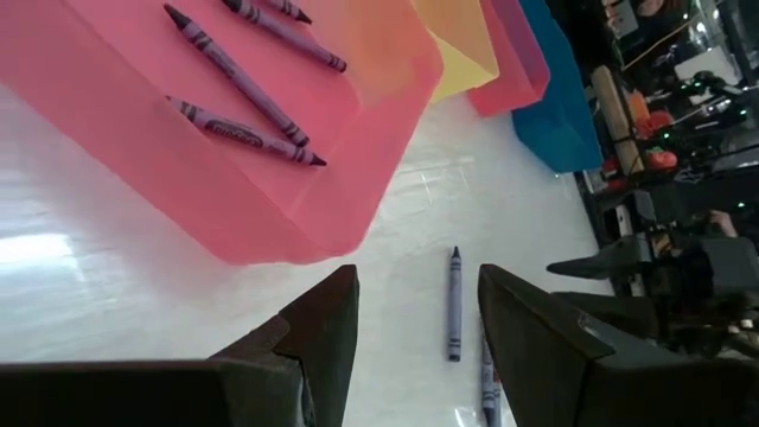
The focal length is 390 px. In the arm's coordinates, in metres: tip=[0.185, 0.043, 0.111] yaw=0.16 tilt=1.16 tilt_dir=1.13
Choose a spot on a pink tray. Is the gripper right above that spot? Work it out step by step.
Pink tray: at (515, 90)
Where the gripper would land: (212, 333)
Offset right in the picture: about 0.265 m
Offset up in the picture: about 0.316 m
Picture right, in the arm's axes = (cos(yaw), sin(yaw)) = (cos(0.16), sin(0.16)) = (0.987, 0.159)
Picture up, in the arm's axes = (-sin(yaw), cos(yaw)) = (-0.159, 0.987)
Move = offset right * picture right + offset up * picture up = 0.265 * (0.987, 0.159) + 0.316 * (-0.159, 0.987) = (0.211, 0.354) m
Goal = tip + move = (0.185, 0.043) + (0.211, 0.354) = (0.396, 0.397) m
Length of the move = sqrt(0.211^2 + 0.354^2) = 0.412 m
Lined up (within 0.02 m)? 0.412 >= 0.02, so no
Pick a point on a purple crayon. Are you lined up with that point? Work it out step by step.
Purple crayon: at (187, 27)
Where the gripper would land: (212, 333)
Offset right in the picture: about -0.052 m
Offset up in the picture: about 0.150 m
Picture right, in the arm's axes = (cos(yaw), sin(yaw)) = (cos(0.16), sin(0.16)) = (0.987, 0.159)
Picture up, in the arm's axes = (-sin(yaw), cos(yaw)) = (-0.159, 0.987)
Move = offset right * picture right + offset up * picture up = -0.052 * (0.987, 0.159) + 0.150 * (-0.159, 0.987) = (-0.075, 0.140) m
Goal = tip + move = (0.185, 0.043) + (-0.075, 0.140) = (0.110, 0.183) m
Length of the move = sqrt((-0.075)^2 + 0.140^2) = 0.159 m
Lined up (within 0.02 m)? 0.159 >= 0.02, so no
